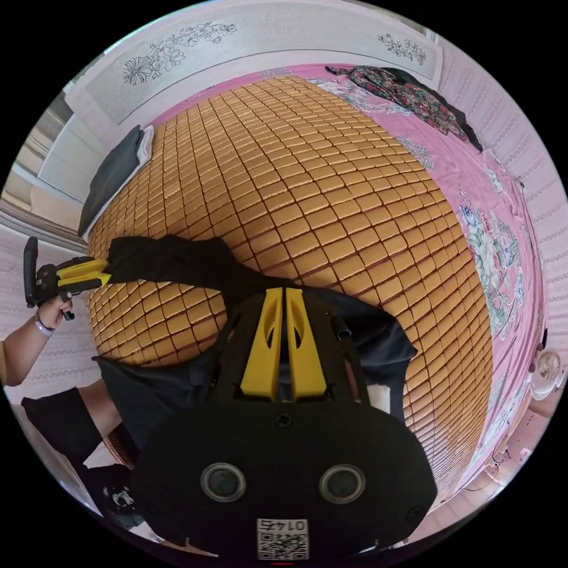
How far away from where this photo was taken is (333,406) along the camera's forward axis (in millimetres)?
46
